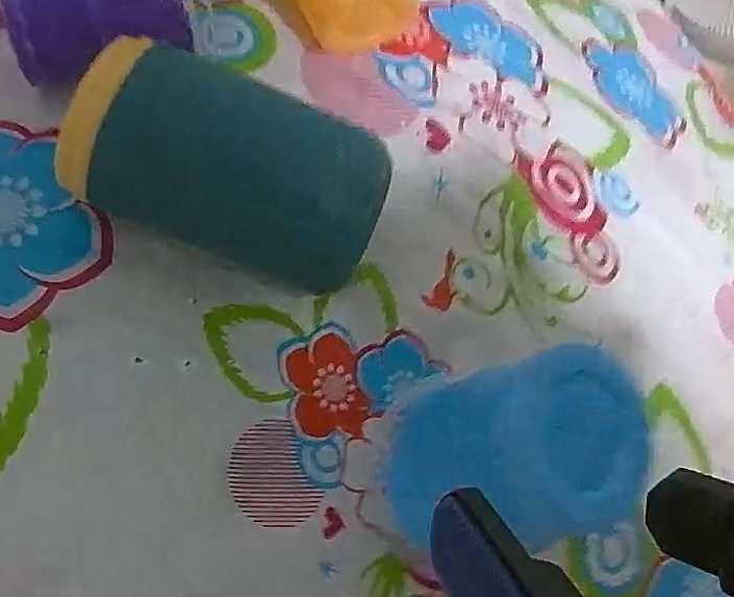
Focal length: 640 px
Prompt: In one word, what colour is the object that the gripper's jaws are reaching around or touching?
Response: Blue

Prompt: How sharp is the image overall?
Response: The image is somewhat soft and grainy, with blurry edges on some objects.

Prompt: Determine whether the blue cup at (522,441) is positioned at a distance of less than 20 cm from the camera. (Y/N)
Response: Y

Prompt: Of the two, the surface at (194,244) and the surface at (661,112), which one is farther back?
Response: the surface at (661,112)

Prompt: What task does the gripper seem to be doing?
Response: Picking up or placing a cup

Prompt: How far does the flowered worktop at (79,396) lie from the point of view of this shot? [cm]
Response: 20.1 cm

